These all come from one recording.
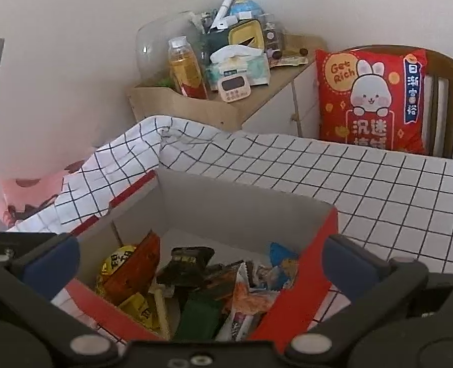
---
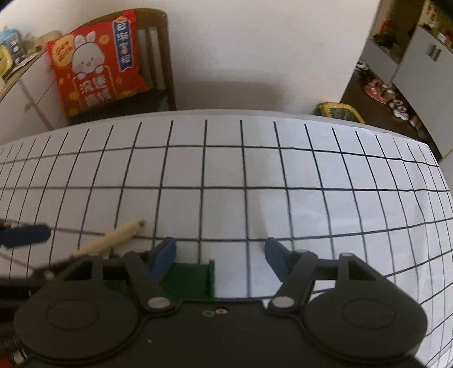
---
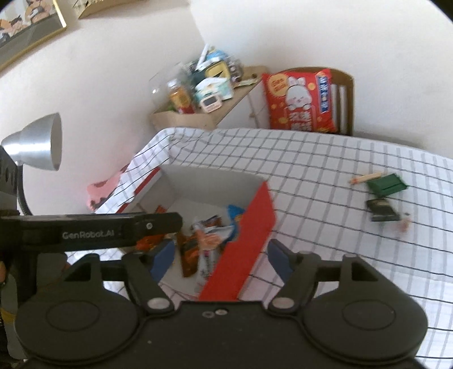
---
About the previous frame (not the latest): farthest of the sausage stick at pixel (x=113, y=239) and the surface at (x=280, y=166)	surface at (x=280, y=166)
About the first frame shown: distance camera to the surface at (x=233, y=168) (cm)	71.2
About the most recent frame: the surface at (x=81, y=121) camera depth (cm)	63.6
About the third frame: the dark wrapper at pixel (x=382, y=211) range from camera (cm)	28.2
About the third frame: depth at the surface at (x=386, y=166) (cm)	37.4
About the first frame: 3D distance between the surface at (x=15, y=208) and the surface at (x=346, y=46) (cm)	110.8
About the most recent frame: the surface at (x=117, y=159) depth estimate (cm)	79.8
